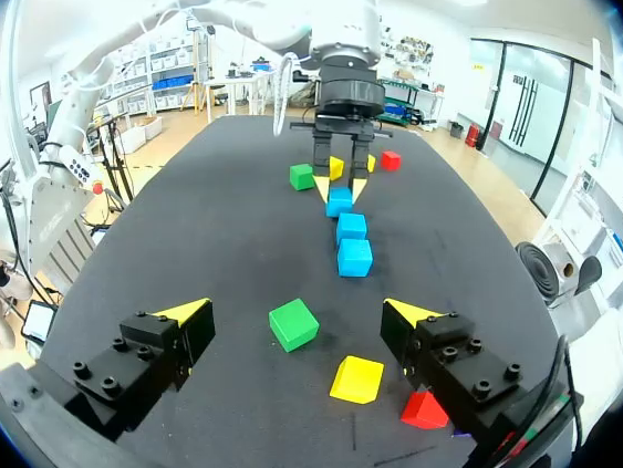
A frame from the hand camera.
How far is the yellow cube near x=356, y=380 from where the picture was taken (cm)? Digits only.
14
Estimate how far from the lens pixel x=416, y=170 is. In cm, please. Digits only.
47
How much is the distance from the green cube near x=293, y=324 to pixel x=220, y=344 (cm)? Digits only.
7
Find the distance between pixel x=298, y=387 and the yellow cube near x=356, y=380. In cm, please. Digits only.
5
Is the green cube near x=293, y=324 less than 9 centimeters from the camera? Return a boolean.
False
